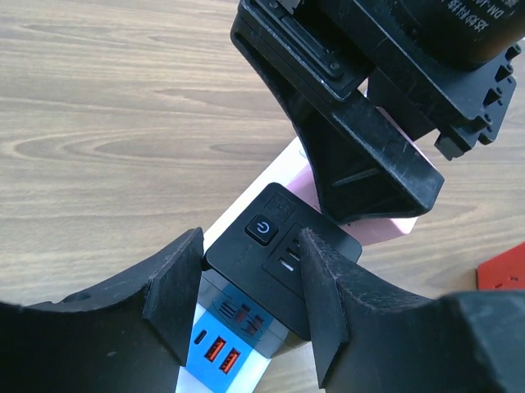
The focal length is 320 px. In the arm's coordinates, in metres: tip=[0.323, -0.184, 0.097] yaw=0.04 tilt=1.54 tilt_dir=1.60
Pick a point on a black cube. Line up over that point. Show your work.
Black cube: at (255, 262)
Spot straight below the gripper: (252, 235)
Gap right in the picture ≈ 0.001 m
Gap up in the picture ≈ -0.013 m
Picture right, in the arm's axes = (cos(yaw), sin(yaw)) = (cos(0.04), sin(0.04)) = (0.999, 0.040)
Picture up, in the arm's axes = (-sin(yaw), cos(yaw)) = (-0.040, 0.999)
Move = gap right × picture right + gap up × picture up = 0.001 × (0.999, 0.040) + (-0.013) × (-0.040, 0.999) = (0.002, -0.013) m
New position = tip + move = (0.323, -0.184) + (0.002, -0.013) = (0.325, -0.197) m
Distance to move = √(0.002² + (-0.013)²) = 0.013 m
Lined up already (within 0.02 m)? 0.013 < 0.02, so yes
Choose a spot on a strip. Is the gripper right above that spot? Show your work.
Strip: at (242, 360)
Spot straight below the gripper: (252, 235)
Gap right in the picture ≈ 0.006 m, after correcting for the viewing angle (in raw pixels, the point is left of the landing spot)
Gap up in the picture ≈ -0.042 m
Picture right, in the arm's axes = (cos(yaw), sin(yaw)) = (cos(0.04), sin(0.04)) = (0.999, 0.040)
Picture up, in the arm's axes = (-sin(yaw), cos(yaw)) = (-0.040, 0.999)
Move = gap right × picture right + gap up × picture up = 0.006 × (0.999, 0.040) + (-0.042) × (-0.040, 0.999) = (0.008, -0.042) m
New position = tip + move = (0.323, -0.184) + (0.008, -0.042) = (0.331, -0.226) m
Distance to move = √(0.008² + (-0.042)²) = 0.043 m
Lined up (within 0.02 m)? 0.043 ≥ 0.02, so no
